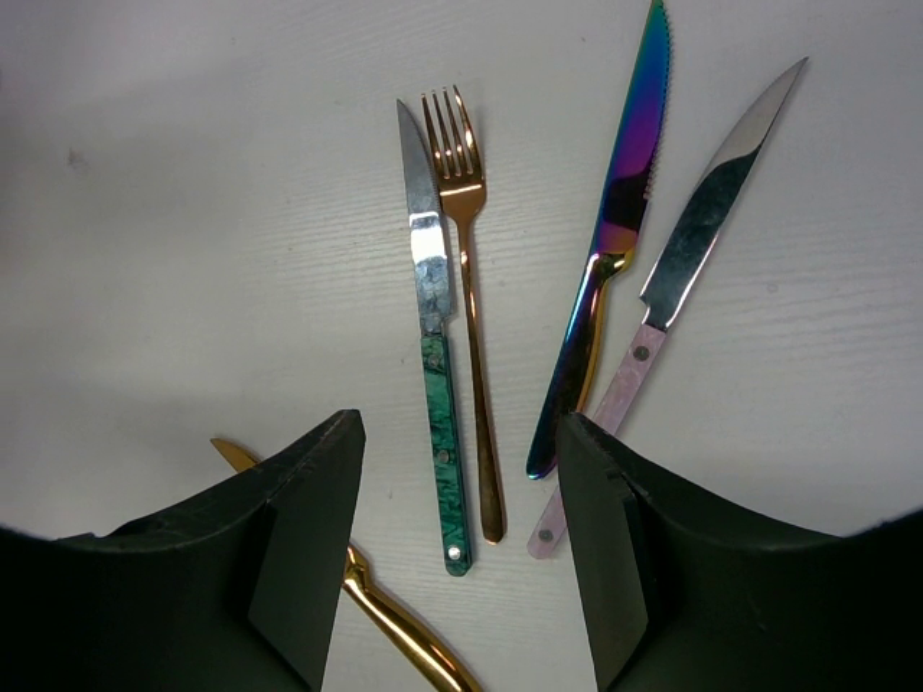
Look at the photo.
If this photo were rotated 180 degrees, which side of the teal-handled knife near (x=424, y=208) would the pink handle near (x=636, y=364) be on: right or left?
Answer: left
Of the gripper's left or right sides in the wrist camera view, which one lacks the pink handle?
Answer: left
If a marble started at the rainbow knife near (x=629, y=176) and rolled straight toward the right edge of the photo, would it cross the photo's centre line?
Answer: no
